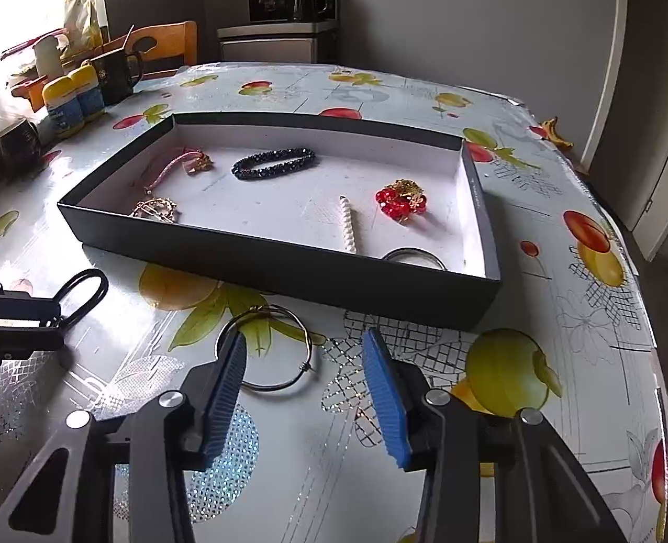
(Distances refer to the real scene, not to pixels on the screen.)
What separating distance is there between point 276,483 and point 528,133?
1.705ft

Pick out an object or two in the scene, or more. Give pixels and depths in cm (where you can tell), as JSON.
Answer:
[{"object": "fruit-print table", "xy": [410, 95], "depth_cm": 45.4}, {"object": "mug", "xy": [117, 71], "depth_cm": 44.5}, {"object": "chair", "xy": [164, 42], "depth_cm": 62.5}, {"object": "bangle", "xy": [269, 351]}]

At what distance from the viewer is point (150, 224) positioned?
15.7cm

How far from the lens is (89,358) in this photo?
138mm

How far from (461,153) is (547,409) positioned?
0.21 meters

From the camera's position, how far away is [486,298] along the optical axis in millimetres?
142

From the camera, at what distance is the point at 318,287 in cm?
16.4

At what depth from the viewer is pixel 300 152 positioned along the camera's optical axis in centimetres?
28.0

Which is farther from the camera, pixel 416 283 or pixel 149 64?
pixel 149 64

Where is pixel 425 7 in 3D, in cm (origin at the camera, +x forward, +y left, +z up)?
(94.9, -41.2, 106.2)

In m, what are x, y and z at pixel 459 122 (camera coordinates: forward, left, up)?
(0.381, -0.174, 0.197)

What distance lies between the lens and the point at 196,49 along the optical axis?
2.054 ft

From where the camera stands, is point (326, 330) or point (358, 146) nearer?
point (326, 330)

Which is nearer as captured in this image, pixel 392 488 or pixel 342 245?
pixel 392 488

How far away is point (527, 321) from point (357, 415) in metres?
0.12

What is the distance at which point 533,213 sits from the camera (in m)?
0.24

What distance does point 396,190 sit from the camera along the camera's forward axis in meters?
0.24

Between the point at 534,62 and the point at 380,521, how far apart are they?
5.104 feet
